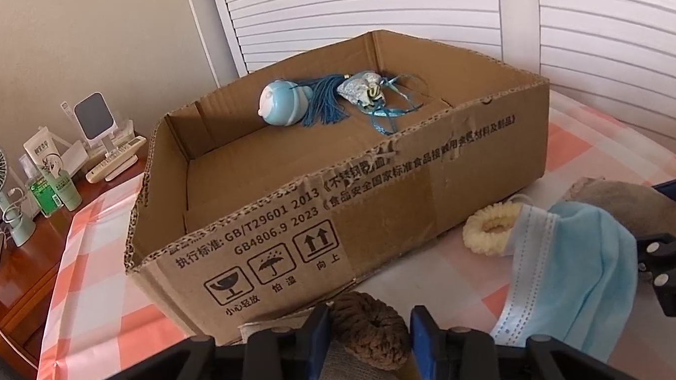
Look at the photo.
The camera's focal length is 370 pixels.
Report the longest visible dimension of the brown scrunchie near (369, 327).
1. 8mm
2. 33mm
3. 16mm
2
